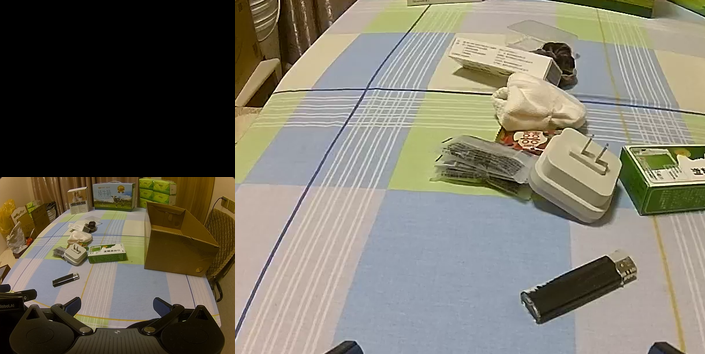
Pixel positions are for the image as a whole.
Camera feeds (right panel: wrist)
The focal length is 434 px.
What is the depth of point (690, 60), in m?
0.554
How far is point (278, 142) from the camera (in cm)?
38.7
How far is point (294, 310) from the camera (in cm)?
26.0
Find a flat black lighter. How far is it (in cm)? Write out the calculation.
Location: (580, 289)
Edges: (573, 269), (587, 303)
Size in pixels = sqrt((587 - 573)^2 + (303 - 269)^2) = 37 px
Actual size: about 2.4 cm
Distance = focal length * actual size / size in pixels = 434 * 2.4 / 37 = 28.2 cm
